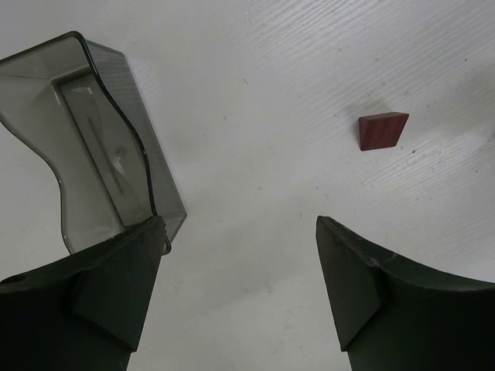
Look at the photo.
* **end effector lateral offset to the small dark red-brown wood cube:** 4.3 inches to the right
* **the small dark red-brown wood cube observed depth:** 9.2 inches
